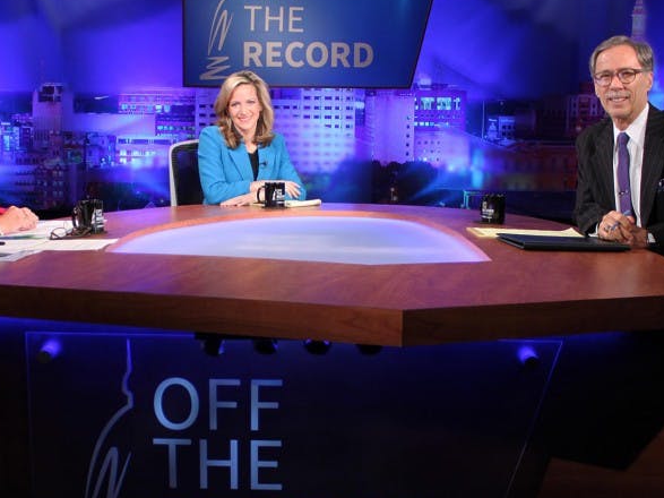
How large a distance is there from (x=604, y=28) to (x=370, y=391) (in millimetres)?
4874

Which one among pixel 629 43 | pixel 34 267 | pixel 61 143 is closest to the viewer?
pixel 34 267

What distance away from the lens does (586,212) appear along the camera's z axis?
8.71ft

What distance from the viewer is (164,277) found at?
1494 millimetres

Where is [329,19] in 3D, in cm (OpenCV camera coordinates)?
(-2, -149, 515)

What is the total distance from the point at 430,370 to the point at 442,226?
1144 millimetres

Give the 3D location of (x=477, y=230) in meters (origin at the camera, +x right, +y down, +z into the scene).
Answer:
(0.44, -0.06, 2.44)

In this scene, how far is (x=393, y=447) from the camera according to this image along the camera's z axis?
5.08 ft

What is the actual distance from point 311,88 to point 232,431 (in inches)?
167

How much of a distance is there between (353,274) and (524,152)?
4552mm

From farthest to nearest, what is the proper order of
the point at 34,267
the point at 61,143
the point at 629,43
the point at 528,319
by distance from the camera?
the point at 61,143 → the point at 629,43 → the point at 34,267 → the point at 528,319

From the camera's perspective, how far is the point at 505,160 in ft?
19.2

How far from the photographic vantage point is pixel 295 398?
1532 mm

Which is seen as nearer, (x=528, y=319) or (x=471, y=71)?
(x=528, y=319)

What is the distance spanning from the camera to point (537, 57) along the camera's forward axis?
18.7ft

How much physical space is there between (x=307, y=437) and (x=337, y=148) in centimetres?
433

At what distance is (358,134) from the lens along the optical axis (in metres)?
5.72

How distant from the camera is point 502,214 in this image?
2.65 meters

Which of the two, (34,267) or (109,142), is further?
(109,142)

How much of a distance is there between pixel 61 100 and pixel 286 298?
15.6ft

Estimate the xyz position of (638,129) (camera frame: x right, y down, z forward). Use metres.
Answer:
(0.96, -0.38, 2.59)

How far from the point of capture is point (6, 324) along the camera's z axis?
152 centimetres

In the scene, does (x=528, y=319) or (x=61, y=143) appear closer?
(x=528, y=319)
